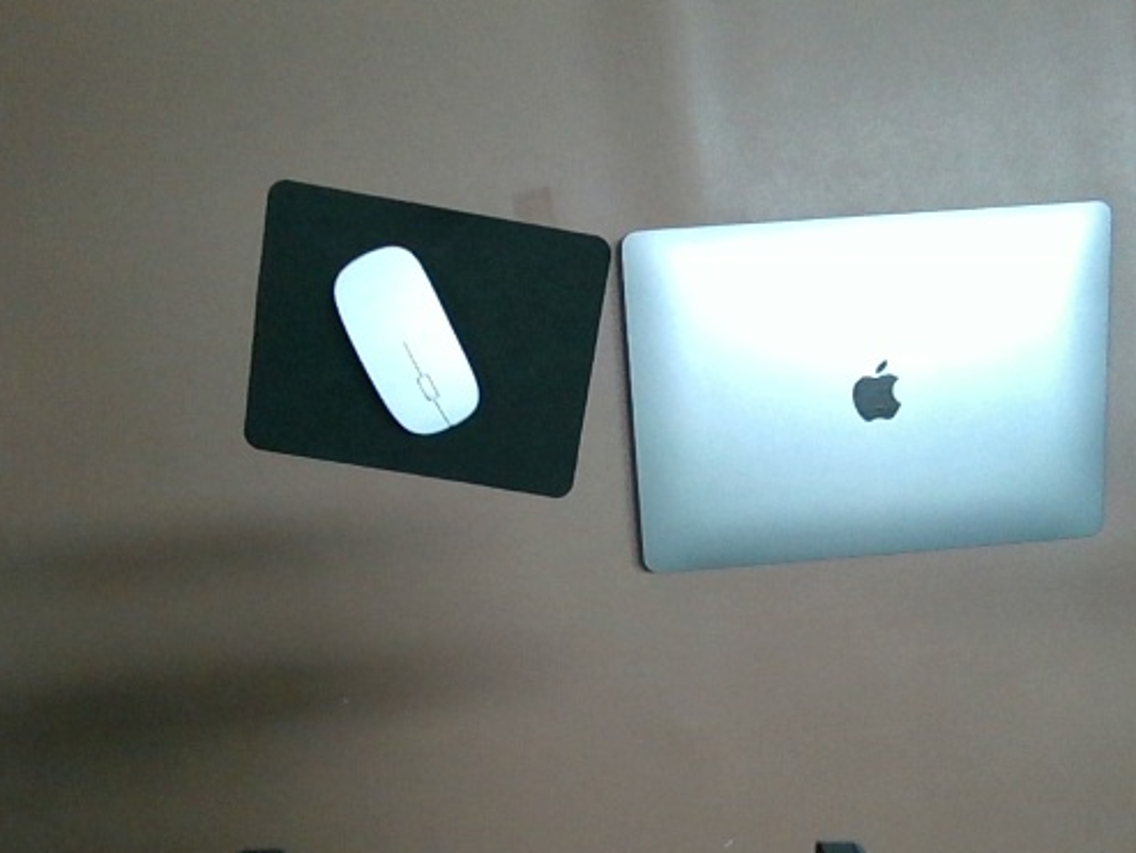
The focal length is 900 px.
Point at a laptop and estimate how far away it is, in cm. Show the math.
Location: (860, 386)
Opposite edges: (633, 402), (1104, 372)
Span in the image = sqrt((1104 - 633)^2 + (402 - 372)^2) = 472 px
Physical span: about 30.0 cm
Distance from the camera = focal length * physical span / span in the image = 900 * 30.0 / 472 = 57.2 cm
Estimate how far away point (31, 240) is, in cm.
52.4
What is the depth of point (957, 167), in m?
0.538
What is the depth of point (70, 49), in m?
0.505
